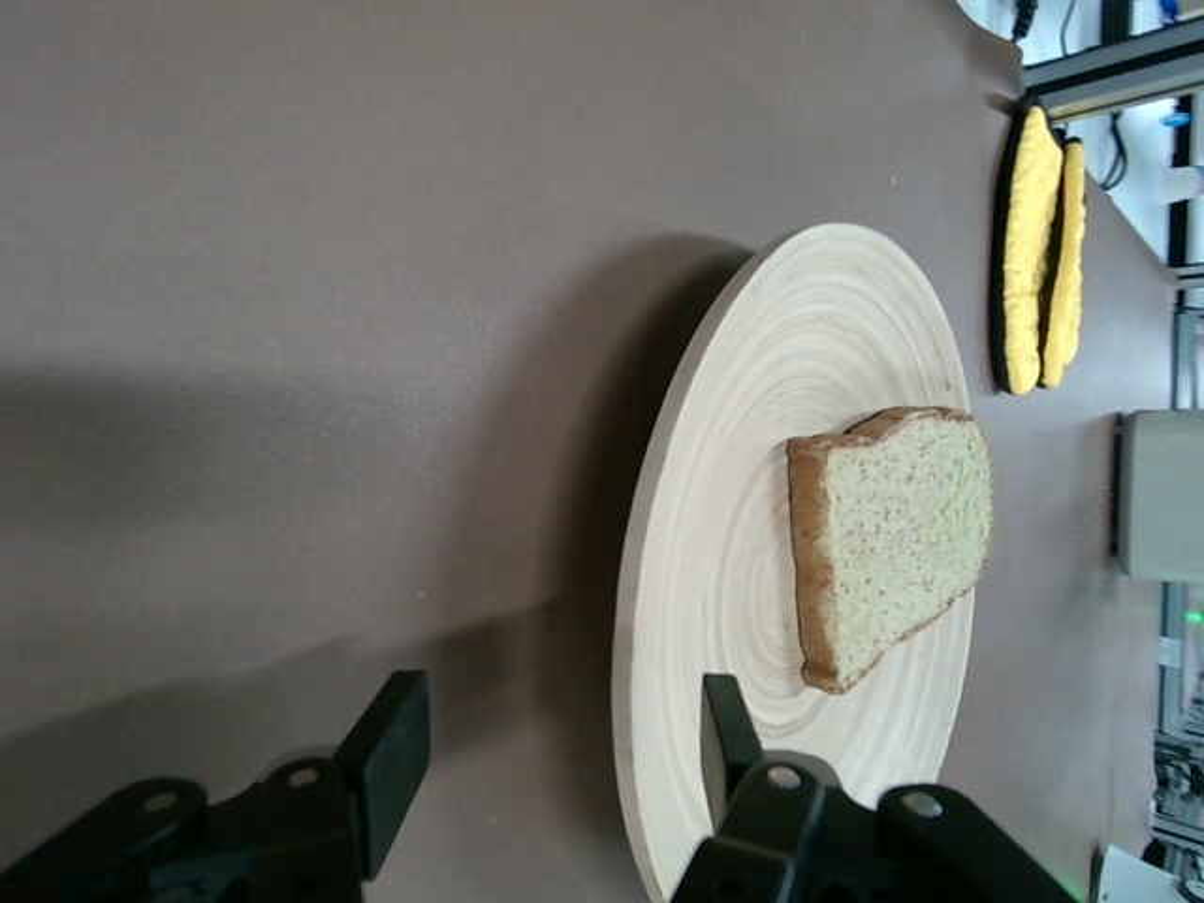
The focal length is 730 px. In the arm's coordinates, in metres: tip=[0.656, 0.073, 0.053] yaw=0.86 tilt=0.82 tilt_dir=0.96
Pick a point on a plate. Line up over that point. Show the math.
Plate: pixel (753, 563)
Where the gripper would land: (421, 682)
Offset right in the picture ≈ 0.150 m
Offset up in the picture ≈ 0.016 m
Picture right, in the arm's axes = (cos(yaw), sin(yaw)) = (cos(0.86), sin(0.86)) = (0.652, 0.758)
Picture up, in the arm's axes = (-sin(yaw), cos(yaw)) = (-0.758, 0.652)
Move = offset right × picture right + offset up × picture up = 0.150 × (0.652, 0.758) + 0.016 × (-0.758, 0.652) = (0.086, 0.124) m
Goal = tip + move = (0.656, 0.073) + (0.086, 0.124) = (0.742, 0.197) m
Length of the move = √(0.086² + 0.124²) = 0.151 m
Lined up before moving (within 0.02 m)? 0.151 ≥ 0.02, so no
